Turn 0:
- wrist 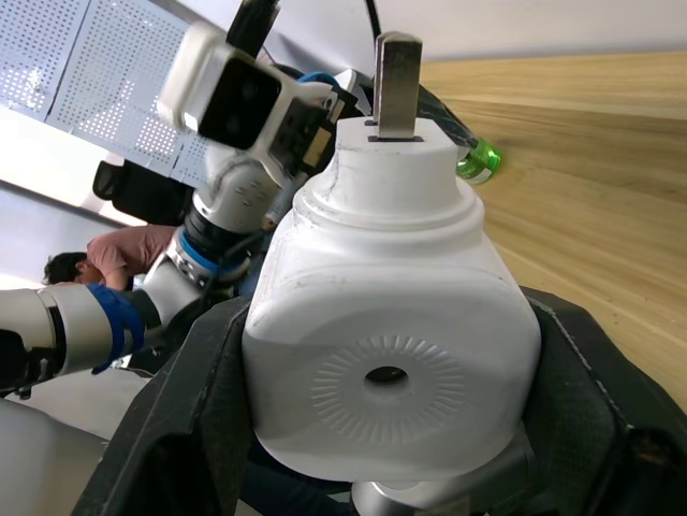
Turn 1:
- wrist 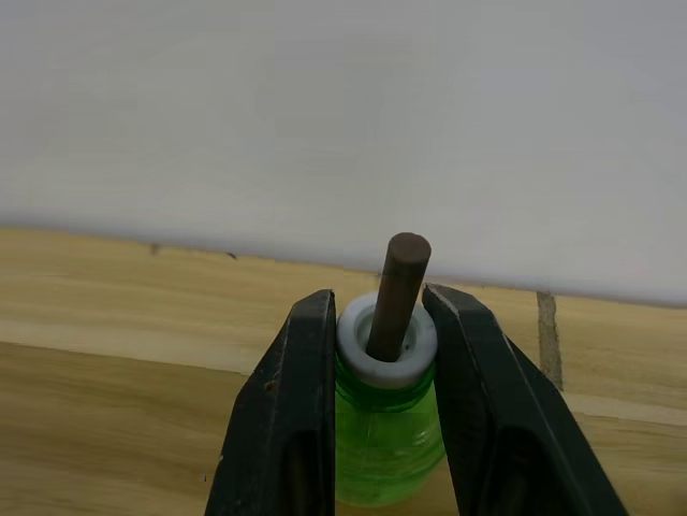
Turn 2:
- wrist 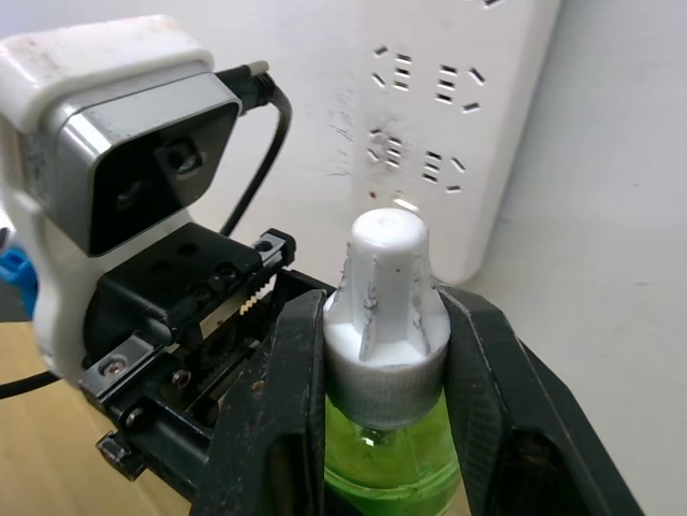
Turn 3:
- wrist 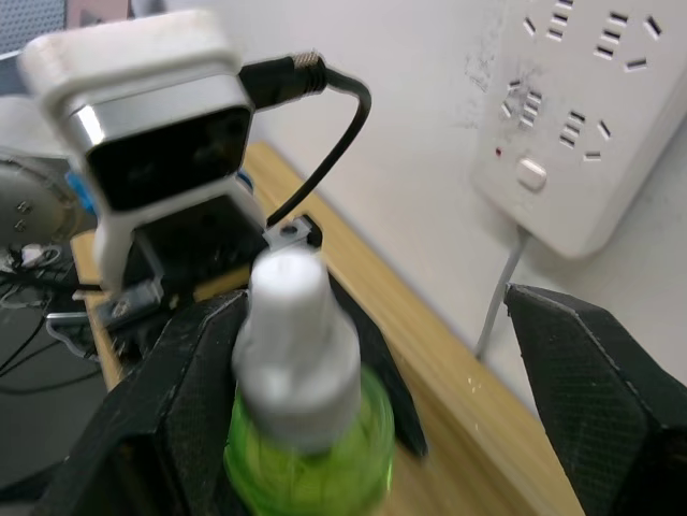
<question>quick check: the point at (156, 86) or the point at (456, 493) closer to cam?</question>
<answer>The point at (156, 86)</answer>
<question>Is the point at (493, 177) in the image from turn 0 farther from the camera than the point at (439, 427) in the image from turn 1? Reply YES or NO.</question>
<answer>YES</answer>
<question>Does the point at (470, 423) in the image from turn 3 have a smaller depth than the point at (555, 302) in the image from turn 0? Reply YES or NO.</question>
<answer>NO</answer>
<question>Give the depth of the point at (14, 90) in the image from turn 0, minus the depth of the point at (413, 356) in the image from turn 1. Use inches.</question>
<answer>40 in</answer>
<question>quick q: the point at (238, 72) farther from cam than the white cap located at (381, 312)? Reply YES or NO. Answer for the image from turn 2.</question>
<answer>YES</answer>
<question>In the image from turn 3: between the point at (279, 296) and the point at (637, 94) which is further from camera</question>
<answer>The point at (637, 94)</answer>
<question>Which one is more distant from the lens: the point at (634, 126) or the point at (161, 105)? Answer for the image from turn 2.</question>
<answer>The point at (634, 126)</answer>
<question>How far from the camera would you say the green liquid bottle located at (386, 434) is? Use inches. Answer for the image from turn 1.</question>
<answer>~4 in</answer>
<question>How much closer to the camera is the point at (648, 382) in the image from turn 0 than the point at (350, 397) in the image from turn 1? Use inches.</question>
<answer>1 in</answer>
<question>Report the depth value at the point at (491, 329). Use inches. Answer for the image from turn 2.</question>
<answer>~3 in</answer>
